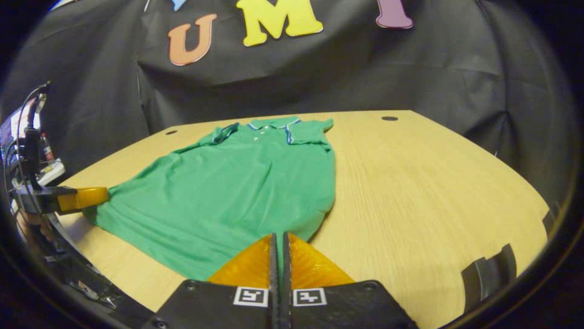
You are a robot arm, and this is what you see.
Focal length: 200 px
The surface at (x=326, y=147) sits 0.397 m from the camera.
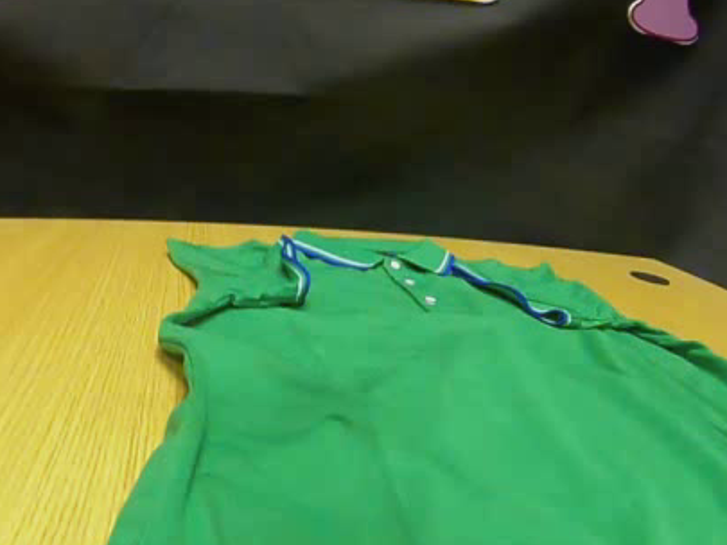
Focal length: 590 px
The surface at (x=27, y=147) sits 0.593 m from the camera.
